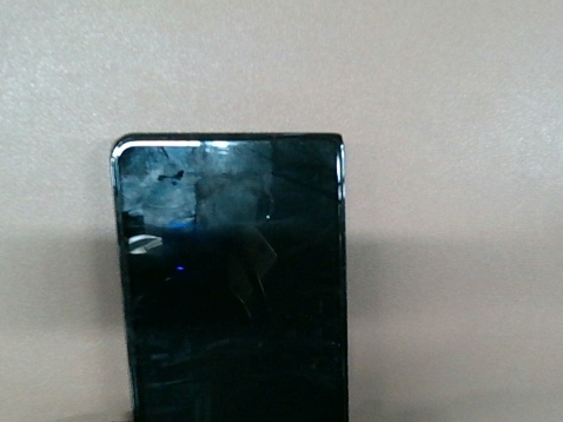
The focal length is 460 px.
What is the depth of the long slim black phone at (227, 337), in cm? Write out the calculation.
Actual size ~ 6.6 cm
Opposite edges: (126, 339), (346, 335)
Size in the image = sqrt((346 - 126)**2 + (339 - 335)**2) = 220 px
Distance = focal length * actual size / size in the image = 460 * 6.6 / 220 = 13.8 cm
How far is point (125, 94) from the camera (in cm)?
13.7
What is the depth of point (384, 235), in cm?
16.4
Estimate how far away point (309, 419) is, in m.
0.144
